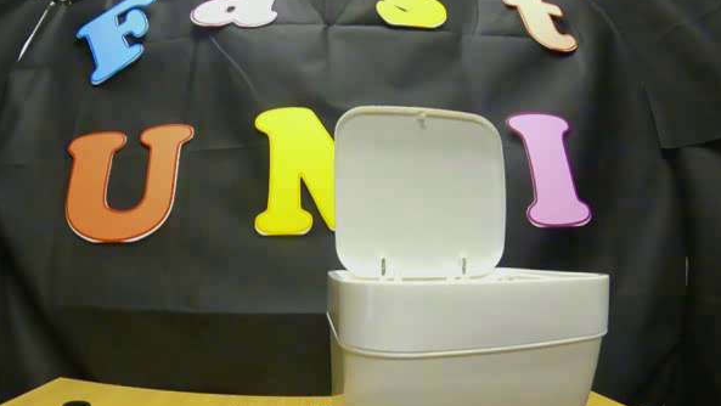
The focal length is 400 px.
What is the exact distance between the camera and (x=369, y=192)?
37.4 cm

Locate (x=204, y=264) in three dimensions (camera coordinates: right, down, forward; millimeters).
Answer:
(-281, 121, 653)

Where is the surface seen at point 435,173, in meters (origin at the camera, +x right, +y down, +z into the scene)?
(0.074, -0.035, 0.378)

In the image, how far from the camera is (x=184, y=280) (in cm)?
63.8

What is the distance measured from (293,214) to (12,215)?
613 millimetres

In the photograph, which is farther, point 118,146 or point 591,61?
point 591,61

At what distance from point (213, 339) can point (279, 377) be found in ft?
0.472

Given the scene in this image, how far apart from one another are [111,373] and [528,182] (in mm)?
966

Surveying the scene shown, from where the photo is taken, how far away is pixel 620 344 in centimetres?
67.4

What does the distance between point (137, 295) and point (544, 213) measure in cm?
82.3

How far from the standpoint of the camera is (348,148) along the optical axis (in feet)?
1.218

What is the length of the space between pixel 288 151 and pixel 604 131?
746mm

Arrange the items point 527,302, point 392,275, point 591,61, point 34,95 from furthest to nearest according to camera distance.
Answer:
1. point 591,61
2. point 34,95
3. point 392,275
4. point 527,302

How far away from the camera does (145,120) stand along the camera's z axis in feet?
2.369

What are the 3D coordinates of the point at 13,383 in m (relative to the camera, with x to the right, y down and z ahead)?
(-0.763, 0.413, 0.505)

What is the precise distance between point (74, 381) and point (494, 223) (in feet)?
2.463

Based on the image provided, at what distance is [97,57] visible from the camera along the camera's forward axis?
2.423 feet

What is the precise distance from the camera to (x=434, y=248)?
1.243ft

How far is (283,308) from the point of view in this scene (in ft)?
2.137

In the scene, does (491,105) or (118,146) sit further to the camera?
(491,105)

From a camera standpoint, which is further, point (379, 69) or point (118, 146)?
point (379, 69)

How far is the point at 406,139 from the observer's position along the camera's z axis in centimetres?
37.4

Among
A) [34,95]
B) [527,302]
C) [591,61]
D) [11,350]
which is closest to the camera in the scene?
[527,302]
